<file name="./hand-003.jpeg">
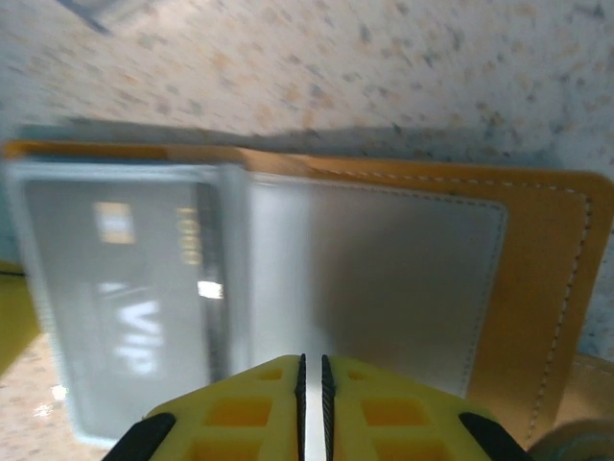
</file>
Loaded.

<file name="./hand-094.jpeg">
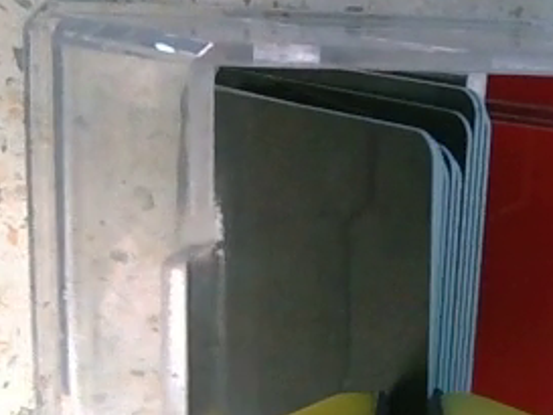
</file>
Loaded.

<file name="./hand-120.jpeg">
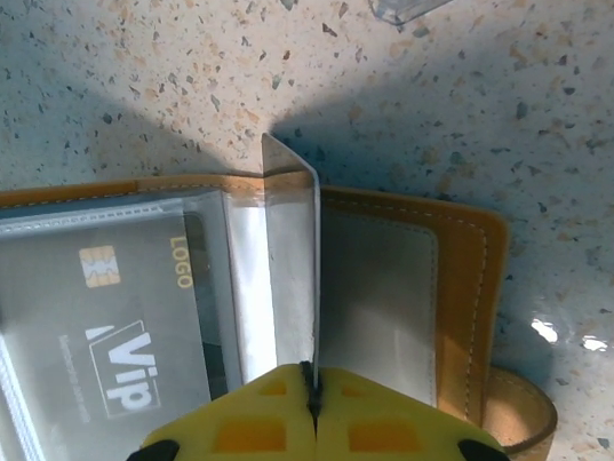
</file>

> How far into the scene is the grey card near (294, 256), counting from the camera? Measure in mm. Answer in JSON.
{"answer_mm": 106}
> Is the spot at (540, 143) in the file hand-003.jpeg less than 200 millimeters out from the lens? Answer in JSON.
{"answer": true}
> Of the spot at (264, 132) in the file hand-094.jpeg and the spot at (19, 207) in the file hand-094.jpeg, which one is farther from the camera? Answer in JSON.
{"answer": "spot at (19, 207) in the file hand-094.jpeg"}
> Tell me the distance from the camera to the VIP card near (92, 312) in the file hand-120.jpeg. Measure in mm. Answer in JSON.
{"answer_mm": 117}
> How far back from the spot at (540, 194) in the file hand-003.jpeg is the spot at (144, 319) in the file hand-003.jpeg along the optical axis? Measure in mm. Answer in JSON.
{"answer_mm": 29}
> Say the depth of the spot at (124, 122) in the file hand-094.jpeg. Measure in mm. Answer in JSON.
{"answer_mm": 136}
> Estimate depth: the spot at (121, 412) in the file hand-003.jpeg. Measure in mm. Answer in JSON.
{"answer_mm": 120}
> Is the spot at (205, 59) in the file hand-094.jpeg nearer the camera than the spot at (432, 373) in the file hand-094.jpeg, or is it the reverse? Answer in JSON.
{"answer": "spot at (432, 373) in the file hand-094.jpeg"}
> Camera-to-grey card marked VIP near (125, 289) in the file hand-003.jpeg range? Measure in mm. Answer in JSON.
{"answer_mm": 104}
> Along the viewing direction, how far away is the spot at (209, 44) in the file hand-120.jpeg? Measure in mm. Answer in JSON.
{"answer_mm": 115}
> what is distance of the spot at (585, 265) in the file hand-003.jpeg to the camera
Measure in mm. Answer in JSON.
{"answer_mm": 78}
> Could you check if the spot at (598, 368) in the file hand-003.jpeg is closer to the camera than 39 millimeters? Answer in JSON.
{"answer": false}
